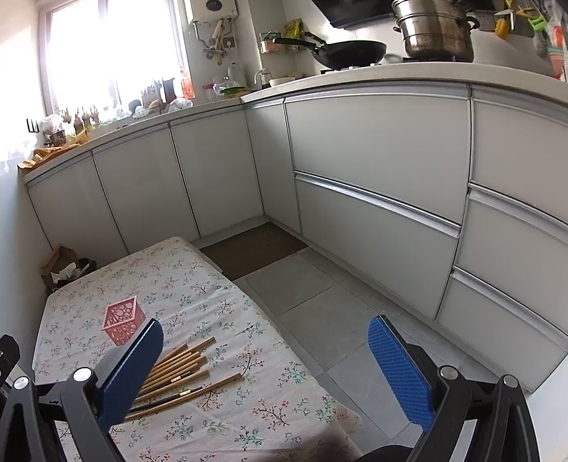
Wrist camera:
Is the spot at pixel <449, 310> more in the foreground than the floral cloth near <262, 390>? Write 1 for yes and 0 for no. Answer: 0
From the camera, how far is the spot at pixel <453, 372> in m? Digits only. Answer: 0.064
How far away from the viewer does the spot at pixel <465, 166> sit in m? Digits only. Answer: 0.446
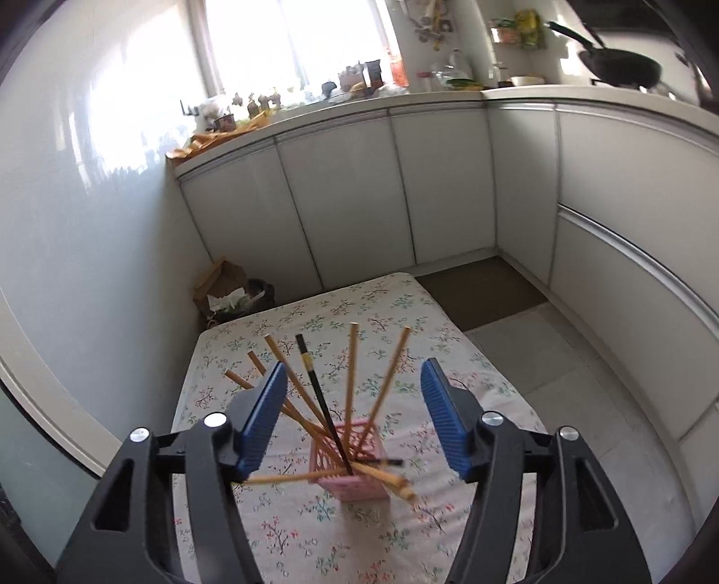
Is the paper bag near <222, 280> more in the foreground than the table near <450, 517>? Write 1 for yes and 0 for no. Answer: 0
From the camera, how far is the pink lattice holder near <359, 490> in m? Digits only. Answer: 0.262
How far away from the viewer does the spot at pixel <392, 167> sit in m? Digits only. Answer: 0.918
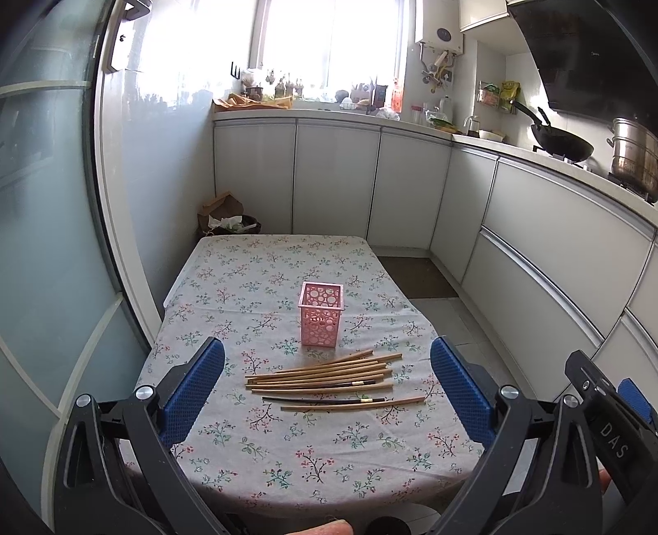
Is the floral cloth near <263, 449> more in the foreground than the pink perforated holder near <321, 314>? Write 1 for yes and 0 for no. Answer: 1
From the camera, how far is the spot at pixel <244, 379> in m? Digits only. Answer: 0.391
How far away from the viewer does the spot at pixel <408, 158> sit in m? Digits only. Answer: 1.154
